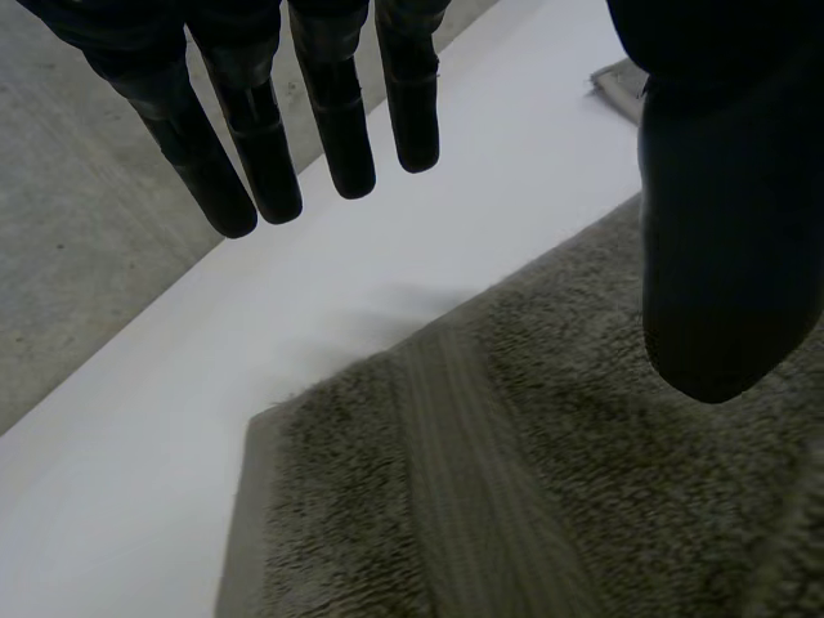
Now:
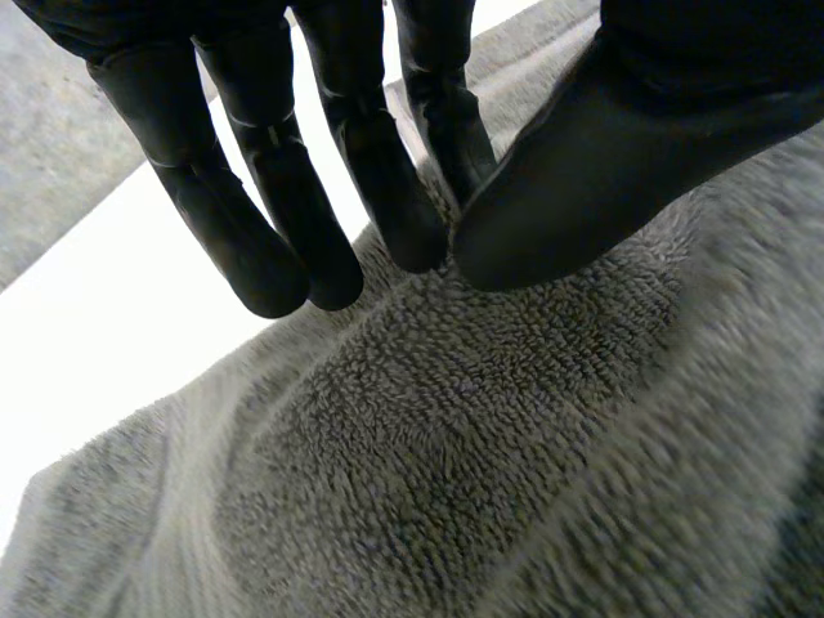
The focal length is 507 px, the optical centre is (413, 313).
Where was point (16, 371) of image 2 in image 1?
[228, 324]
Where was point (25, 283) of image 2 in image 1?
[219, 255]
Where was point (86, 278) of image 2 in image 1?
[282, 250]
